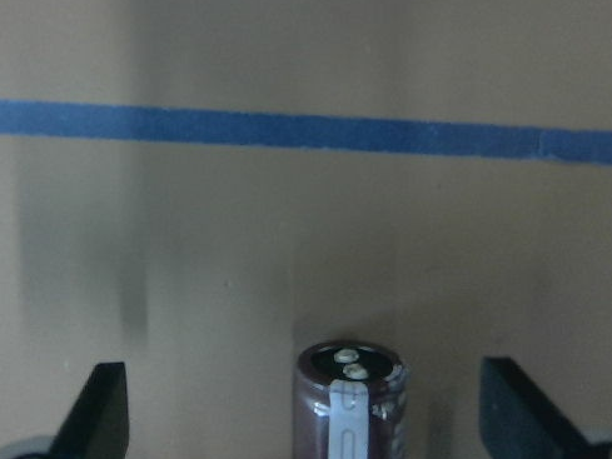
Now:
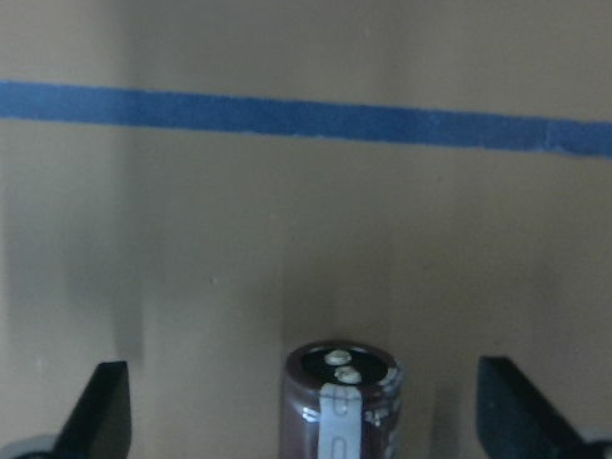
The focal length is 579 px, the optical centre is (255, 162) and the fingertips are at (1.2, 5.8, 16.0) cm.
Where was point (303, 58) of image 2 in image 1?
[309, 75]
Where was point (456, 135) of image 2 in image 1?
[453, 145]
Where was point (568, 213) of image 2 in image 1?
[562, 217]
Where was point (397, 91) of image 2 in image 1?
[397, 105]
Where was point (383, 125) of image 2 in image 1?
[385, 137]
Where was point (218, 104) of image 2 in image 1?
[230, 119]
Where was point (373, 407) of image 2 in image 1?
[380, 400]
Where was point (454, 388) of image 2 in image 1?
[458, 385]
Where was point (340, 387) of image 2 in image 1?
[348, 383]
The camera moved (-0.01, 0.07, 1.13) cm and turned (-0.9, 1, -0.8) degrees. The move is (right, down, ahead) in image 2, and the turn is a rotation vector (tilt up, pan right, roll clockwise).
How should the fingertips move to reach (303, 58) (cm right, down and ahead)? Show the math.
Match in image 1: (309, 75)
Lens distortion: small
Without the rotation = (309, 75) rotated by (0.9, -1, 0.8) degrees = (300, 67)
Parallax in y = 67 - 58 = 9 px, too small to triangulate
Estimated depth ~ 15.8 cm
Right of the camera = (x - centre x) * depth / focal length = (303 - 255) * 15.8 / 579 = 1.3 cm
Down from the camera = (y - centre y) * depth / focal length = (58 - 162) * 15.8 / 579 = -2.8 cm
From the fingertips = (right, down, depth) - fingertips = (1.3, -2.8, 15.8) - (1.2, 5.8, 16.0) = (0.1, -8.6, -0.2) cm
Is that point where the fingertips would close? no
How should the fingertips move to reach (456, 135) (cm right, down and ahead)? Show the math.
Match in image 1: (453, 145)
Lens distortion: small
Without the rotation = (453, 145) rotated by (0.9, -1, 0.8) degrees = (442, 139)
Parallax in x = 442 - 456 = -14 px
Pixels from centre = 442 - 255 = 187 px
Depth = (focal length * move right - pixels from centre * move ahead) / parallax = (579 * (-0.01) - 187 * 1.13) / (-14) = (-5.79 - 211.31) / (-14) = -217.1 / (-14) = 15.5 cm
Right of the camera = (x - centre x) * depth / focal length = (456 - 255) * 15.5 / 579 = 5.4 cm
Down from the camera = (y - centre y) * depth / focal length = (135 - 162) * 15.5 / 579 = -0.7 cm
From the fingertips = (right, down, depth) - fingertips = (5.4, -0.7, 15.5) - (1.2, 5.8, 16.0) = (4.2, -6.5, -0.5) cm
Is that point where the fingertips would close? no
